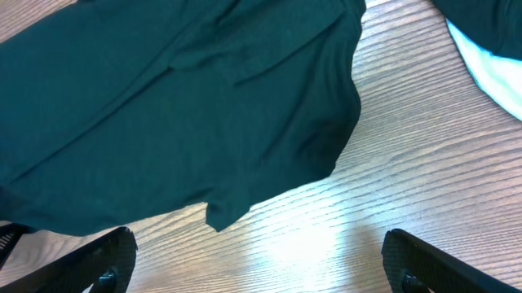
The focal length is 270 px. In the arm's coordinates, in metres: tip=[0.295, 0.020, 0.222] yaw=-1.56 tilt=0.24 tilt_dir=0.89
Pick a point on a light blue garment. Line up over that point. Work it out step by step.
Light blue garment: at (495, 70)
Going straight down, the gripper lands at: (296, 123)
Offset right in the picture ≈ 0.189 m
Offset up in the picture ≈ 0.060 m
Picture right, in the arm's axes = (cos(yaw), sin(yaw)) = (cos(-1.56), sin(-1.56)) = (0.011, -1.000)
Picture up, in the arm's axes = (-sin(yaw), cos(yaw)) = (1.000, 0.011)
Move = offset right × picture right + offset up × picture up = 0.189 × (0.011, -1.000) + 0.060 × (1.000, 0.011) = (0.062, -0.188) m
Target = tip + move = (0.295, 0.020) + (0.062, -0.188) = (0.357, -0.168) m
Length of the move = √(0.062² + (-0.188)²) = 0.198 m
Lined up before the move (within 0.02 m)? 0.198 ≥ 0.02, so no
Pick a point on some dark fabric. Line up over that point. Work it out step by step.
Dark fabric: at (486, 19)
Going straight down, the gripper lands at: (296, 123)
Offset right in the picture ≈ 0.170 m
Offset up in the picture ≈ 0.105 m
Picture right, in the arm's axes = (cos(yaw), sin(yaw)) = (cos(-1.56), sin(-1.56)) = (0.011, -1.000)
Picture up, in the arm's axes = (-sin(yaw), cos(yaw)) = (1.000, 0.011)
Move = offset right × picture right + offset up × picture up = 0.170 × (0.011, -1.000) + 0.105 × (1.000, 0.011) = (0.107, -0.169) m
Target = tip + move = (0.295, 0.020) + (0.107, -0.169) = (0.402, -0.149) m
Length of the move = √(0.107² + (-0.169)²) = 0.200 m
Lined up before the move (within 0.02 m)? 0.200 ≥ 0.02, so no
